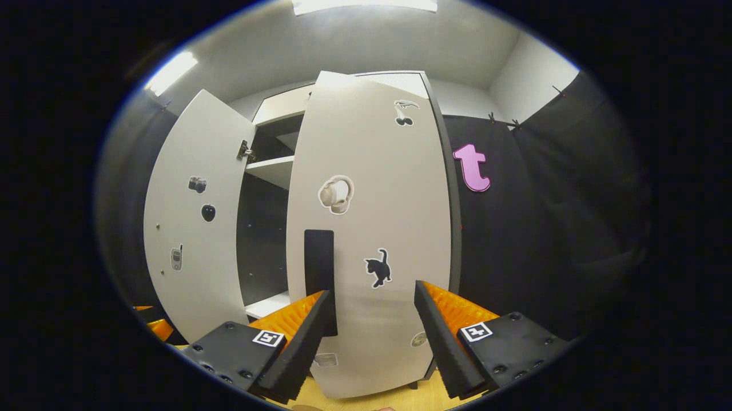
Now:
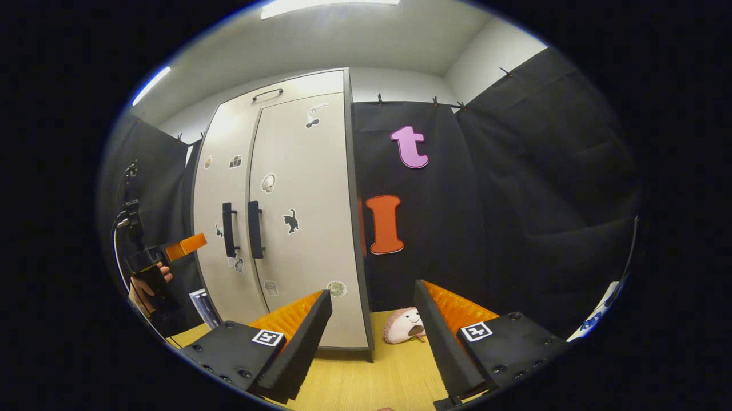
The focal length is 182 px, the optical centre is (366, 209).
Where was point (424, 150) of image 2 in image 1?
[486, 172]
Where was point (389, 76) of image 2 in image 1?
[436, 88]
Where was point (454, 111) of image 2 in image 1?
[510, 129]
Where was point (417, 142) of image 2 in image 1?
[479, 163]
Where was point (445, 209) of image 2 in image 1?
[504, 236]
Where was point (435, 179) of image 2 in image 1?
[496, 204]
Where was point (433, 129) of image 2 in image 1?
[492, 149]
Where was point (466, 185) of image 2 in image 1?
[524, 211]
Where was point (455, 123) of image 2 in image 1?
[513, 143]
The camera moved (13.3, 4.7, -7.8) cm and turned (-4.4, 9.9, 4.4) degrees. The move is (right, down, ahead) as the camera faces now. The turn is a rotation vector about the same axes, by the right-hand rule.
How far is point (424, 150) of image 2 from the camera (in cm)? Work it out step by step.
In image 1: (486, 172)
Lens distortion: too large to triangulate
Depth ≈ 91.4 cm
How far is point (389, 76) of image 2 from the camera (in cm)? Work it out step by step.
In image 1: (436, 88)
Lens distortion: too large to triangulate
Depth ≈ 146.6 cm
